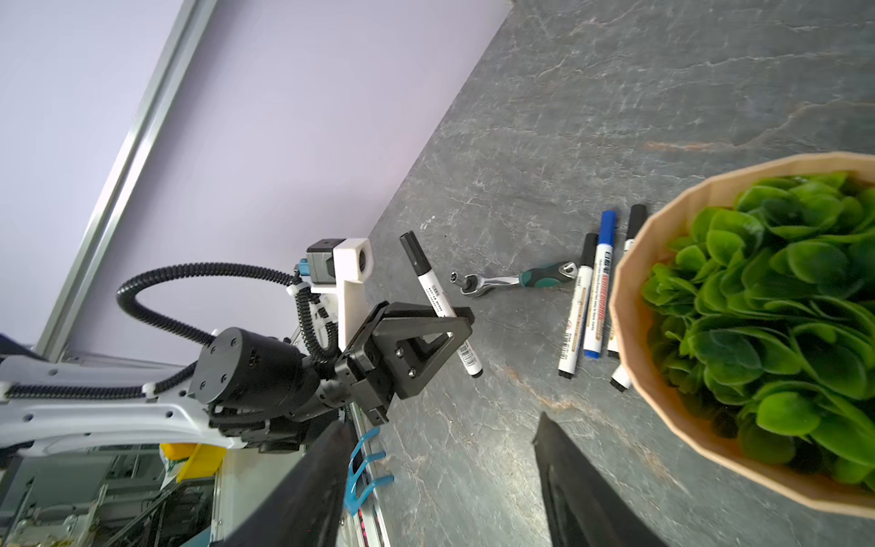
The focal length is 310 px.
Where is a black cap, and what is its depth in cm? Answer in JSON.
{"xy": [420, 272], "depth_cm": 25.1}
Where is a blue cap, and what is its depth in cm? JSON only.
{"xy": [609, 217], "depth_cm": 31.0}
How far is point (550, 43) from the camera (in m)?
0.470
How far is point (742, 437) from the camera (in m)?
0.145
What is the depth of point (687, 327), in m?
0.163
